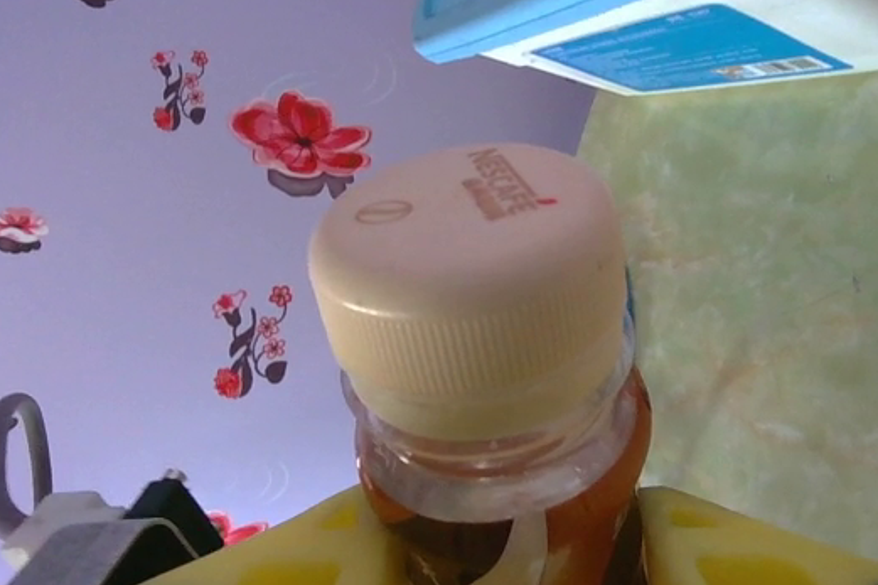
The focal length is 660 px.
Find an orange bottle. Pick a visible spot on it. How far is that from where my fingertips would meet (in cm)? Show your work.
Where the fingertips would meet: pixel (524, 519), depth ≈ 9.3 cm
Orange bottle: pixel (467, 268), depth ≈ 6.2 cm
Forward = object depth − fingertip depth = 6.2 − 9.3 = -3.1 cm
Right of the fingertips ≈ -0.6 cm
Down from the fingertips ≈ -3.6 cm
Total distance = √(forward² + right² + down²) = √((-3.1)² + (-0.6)² + (-3.6)²) = 4.8 cm
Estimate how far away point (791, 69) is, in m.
0.362
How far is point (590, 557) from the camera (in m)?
0.076
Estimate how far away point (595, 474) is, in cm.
7.3
